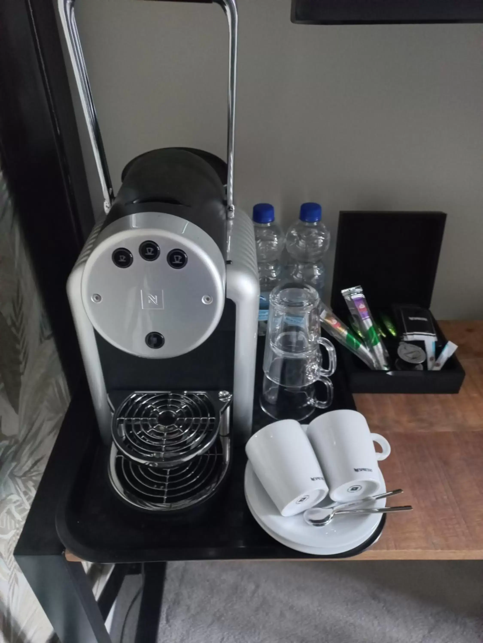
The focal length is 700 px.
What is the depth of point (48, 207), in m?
0.923
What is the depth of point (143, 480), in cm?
81.9
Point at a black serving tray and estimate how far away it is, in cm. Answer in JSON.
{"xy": [169, 537], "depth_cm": 78.5}
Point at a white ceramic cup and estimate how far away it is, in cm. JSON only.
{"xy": [287, 467], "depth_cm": 76.3}
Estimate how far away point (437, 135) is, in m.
0.982
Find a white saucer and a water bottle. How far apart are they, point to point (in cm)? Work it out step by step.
White saucer: pixel (303, 531), depth ≈ 76.8 cm
Water bottle: pixel (267, 257), depth ≈ 106.9 cm
Gap across the image ≈ 32.8 cm
Depth gap = 106.9 - 76.8 = 30.1 cm
Distance = sqrt(gap across the image^2 + depth gap^2) = sqrt(32.8^2 + 30.1^2) = 44.5 cm
